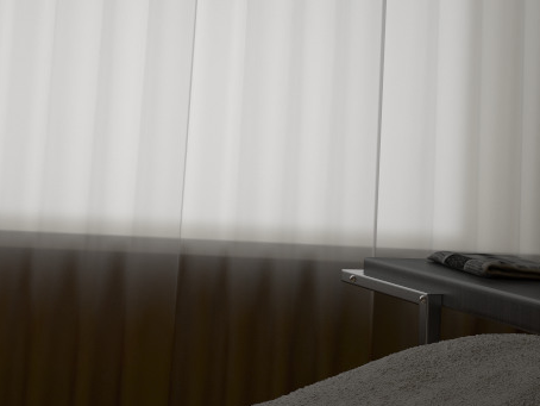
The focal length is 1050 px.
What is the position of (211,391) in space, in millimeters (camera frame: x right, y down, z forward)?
(-137, 422, 2462)

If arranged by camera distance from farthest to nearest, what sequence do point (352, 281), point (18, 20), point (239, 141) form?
point (239, 141) > point (18, 20) > point (352, 281)

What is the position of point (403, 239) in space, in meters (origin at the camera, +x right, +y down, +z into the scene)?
(0.31, 0.08, 2.56)

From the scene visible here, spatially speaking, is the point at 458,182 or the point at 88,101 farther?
the point at 458,182

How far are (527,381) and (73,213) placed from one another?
1.51 meters

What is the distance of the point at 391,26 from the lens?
2.52 m

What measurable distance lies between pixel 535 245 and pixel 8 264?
4.12 feet

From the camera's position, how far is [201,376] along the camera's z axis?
2.43m

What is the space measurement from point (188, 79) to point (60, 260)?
1.62 ft

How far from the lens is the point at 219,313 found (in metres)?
2.46

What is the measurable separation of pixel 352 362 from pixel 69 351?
2.12 feet

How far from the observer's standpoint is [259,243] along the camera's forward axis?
2455 mm

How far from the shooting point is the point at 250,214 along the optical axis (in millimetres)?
2419

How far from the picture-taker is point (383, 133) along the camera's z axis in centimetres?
253

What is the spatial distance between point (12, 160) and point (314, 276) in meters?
0.75

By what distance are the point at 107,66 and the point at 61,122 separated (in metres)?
0.16

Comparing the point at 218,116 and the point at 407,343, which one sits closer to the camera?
the point at 218,116

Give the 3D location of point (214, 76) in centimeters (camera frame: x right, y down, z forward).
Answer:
(-13, -29, 240)

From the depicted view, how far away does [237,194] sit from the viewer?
242 centimetres

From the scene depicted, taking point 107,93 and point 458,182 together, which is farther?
point 458,182

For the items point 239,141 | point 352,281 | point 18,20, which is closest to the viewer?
point 352,281

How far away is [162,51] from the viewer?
2.34 metres

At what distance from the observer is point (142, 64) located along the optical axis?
2.36 metres
